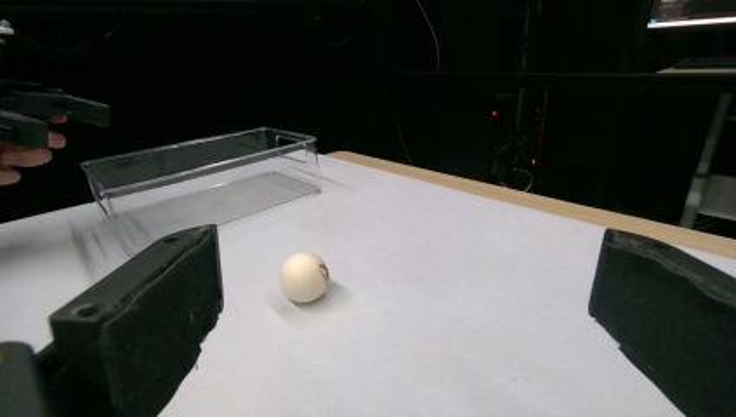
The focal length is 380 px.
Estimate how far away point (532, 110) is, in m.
1.378
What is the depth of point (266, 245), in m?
0.403
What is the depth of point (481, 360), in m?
0.238
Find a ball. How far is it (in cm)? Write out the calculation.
Position in the image: (304, 277)
Endpoints: (303, 252), (303, 303)
Size in pixels = 303 - 252 = 51 px
Physical size ≈ 3.9 cm
Depth = focal length * physical size / size in pixels = 380 * 3.9 / 51 = 29.1 cm
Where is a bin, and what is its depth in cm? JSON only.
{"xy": [203, 179], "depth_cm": 42.2}
